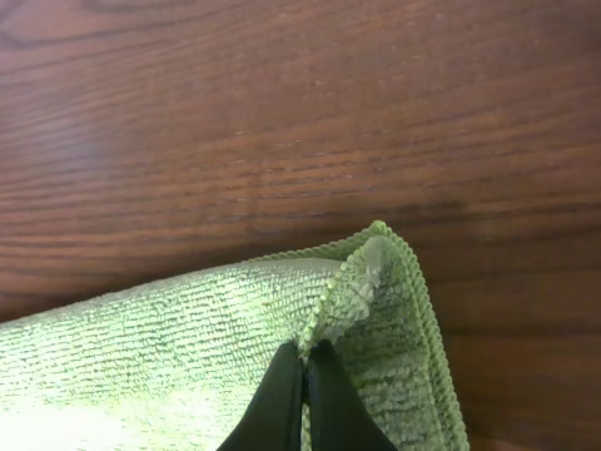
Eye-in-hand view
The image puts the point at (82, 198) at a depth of 20.1 cm.
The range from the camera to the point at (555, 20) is 13.7 cm.
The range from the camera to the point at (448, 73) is 14.6 cm.
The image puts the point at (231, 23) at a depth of 19.5 cm.
